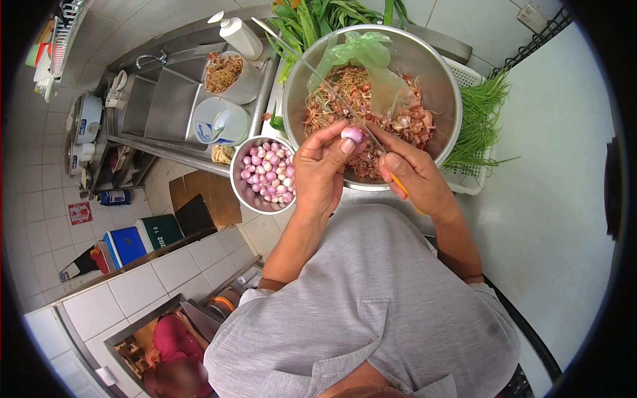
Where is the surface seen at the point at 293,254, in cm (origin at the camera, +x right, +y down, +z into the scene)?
(-2.9, 11.6, 35.1)

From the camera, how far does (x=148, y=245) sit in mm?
1314

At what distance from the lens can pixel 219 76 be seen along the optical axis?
47.1cm

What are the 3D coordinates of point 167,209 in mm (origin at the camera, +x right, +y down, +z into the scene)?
(-1534, 224, 1793)

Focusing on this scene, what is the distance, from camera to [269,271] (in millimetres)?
388

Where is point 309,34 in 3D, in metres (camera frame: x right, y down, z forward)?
(-0.001, -0.347, 0.362)

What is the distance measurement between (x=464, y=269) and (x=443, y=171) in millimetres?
325

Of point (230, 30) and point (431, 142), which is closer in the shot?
point (431, 142)

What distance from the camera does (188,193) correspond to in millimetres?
1727

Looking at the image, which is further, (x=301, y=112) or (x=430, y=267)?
(x=301, y=112)

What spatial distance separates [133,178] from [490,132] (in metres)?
2.83

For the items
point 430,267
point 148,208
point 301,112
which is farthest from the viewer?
point 148,208

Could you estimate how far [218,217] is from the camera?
5.391 feet

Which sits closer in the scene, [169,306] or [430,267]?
[430,267]

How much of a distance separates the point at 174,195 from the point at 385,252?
210.8 cm

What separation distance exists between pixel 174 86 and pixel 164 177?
49.24 inches

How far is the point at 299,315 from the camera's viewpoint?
0.22 meters

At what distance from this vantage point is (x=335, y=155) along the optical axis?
255mm

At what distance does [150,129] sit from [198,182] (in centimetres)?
88.4

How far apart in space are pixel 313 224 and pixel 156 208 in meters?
2.34

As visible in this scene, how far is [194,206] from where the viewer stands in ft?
5.67

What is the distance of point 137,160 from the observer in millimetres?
1580

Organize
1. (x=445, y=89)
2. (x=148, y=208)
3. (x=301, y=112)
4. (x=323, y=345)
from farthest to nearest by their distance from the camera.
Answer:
(x=148, y=208) → (x=301, y=112) → (x=445, y=89) → (x=323, y=345)
